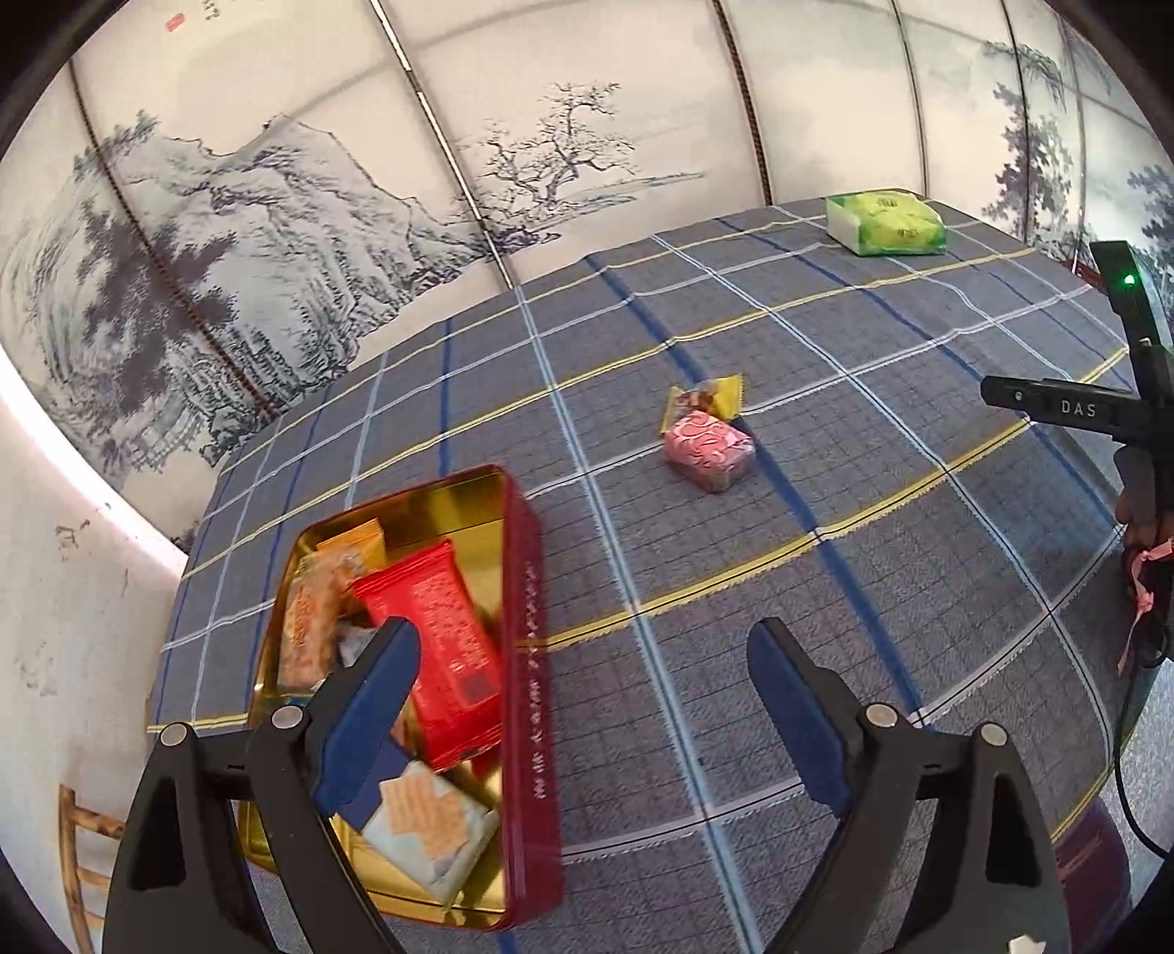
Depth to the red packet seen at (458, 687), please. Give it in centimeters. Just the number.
19.7
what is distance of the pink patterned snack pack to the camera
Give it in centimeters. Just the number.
24.5
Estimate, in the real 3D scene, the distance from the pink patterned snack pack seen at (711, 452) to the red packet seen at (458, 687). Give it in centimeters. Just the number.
18.1
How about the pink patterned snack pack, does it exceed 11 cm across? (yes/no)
no
